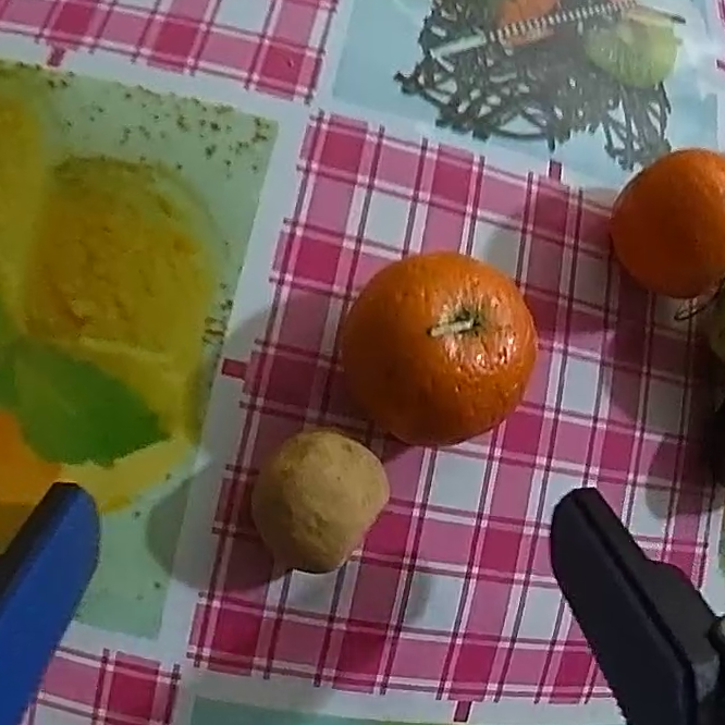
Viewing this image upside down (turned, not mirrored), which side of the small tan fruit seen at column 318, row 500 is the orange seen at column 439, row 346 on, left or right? left
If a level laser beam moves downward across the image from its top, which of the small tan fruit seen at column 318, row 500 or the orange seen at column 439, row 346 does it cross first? the orange
